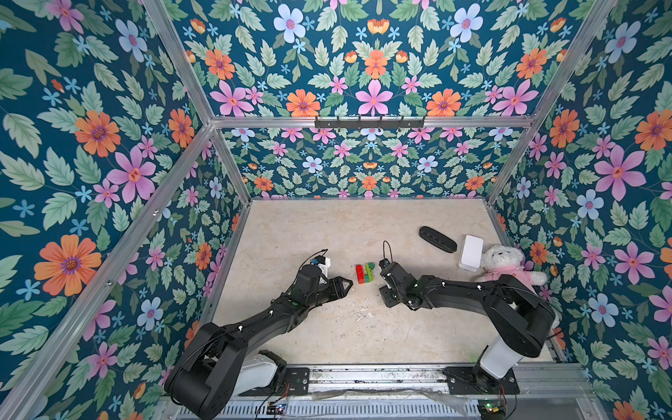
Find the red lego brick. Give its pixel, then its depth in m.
(359, 272), 0.955 m
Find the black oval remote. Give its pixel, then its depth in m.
(431, 236), 1.045 m
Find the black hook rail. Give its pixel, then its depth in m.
(338, 124), 0.937 m
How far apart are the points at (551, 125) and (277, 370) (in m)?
1.155
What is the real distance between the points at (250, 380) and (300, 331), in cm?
30.4
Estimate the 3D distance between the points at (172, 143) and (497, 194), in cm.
131.2
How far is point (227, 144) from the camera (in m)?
1.037
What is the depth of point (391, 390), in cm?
73.7
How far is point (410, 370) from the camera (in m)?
0.781
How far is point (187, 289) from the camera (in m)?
0.861
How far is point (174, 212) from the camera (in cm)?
79.8
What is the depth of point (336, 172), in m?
1.151
